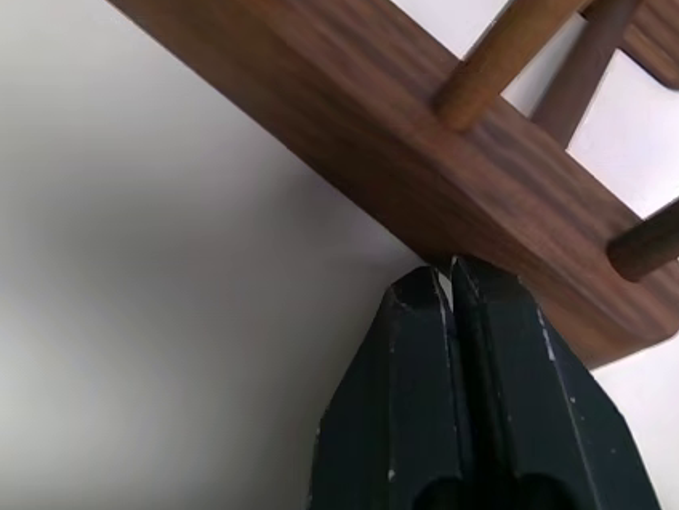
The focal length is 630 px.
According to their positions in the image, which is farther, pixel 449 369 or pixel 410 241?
pixel 410 241

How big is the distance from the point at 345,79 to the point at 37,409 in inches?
2.32

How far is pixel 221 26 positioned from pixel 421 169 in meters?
0.04

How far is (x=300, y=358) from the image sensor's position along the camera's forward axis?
0.308ft

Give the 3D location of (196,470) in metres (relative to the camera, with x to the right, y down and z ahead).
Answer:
(-0.018, 0.028, 0.082)

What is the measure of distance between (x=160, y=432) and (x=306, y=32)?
59 mm

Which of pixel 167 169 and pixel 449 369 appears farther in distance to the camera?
pixel 167 169

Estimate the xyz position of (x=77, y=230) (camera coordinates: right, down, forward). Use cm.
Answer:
(-3.6, -0.3, 9.0)

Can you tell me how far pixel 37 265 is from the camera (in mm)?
86

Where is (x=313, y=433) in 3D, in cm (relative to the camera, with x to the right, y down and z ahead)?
(-0.4, 2.6, 9.1)

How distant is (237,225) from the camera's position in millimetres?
99

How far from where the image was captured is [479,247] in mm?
97

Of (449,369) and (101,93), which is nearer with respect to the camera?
(449,369)

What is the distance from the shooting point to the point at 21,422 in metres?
0.08

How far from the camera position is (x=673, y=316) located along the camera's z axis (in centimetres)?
9.6

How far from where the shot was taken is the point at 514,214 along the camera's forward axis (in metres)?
0.09

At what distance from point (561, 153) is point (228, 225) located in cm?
5.4

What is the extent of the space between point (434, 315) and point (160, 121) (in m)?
0.05

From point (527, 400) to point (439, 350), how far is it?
1.2 centimetres

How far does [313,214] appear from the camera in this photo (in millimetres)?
104

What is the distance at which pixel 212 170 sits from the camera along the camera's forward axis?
100 mm
